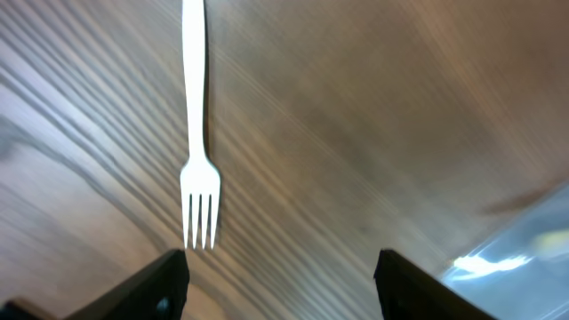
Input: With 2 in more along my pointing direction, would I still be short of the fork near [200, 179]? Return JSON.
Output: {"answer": true}
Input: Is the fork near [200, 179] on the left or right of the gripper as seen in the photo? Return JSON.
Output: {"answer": "left"}
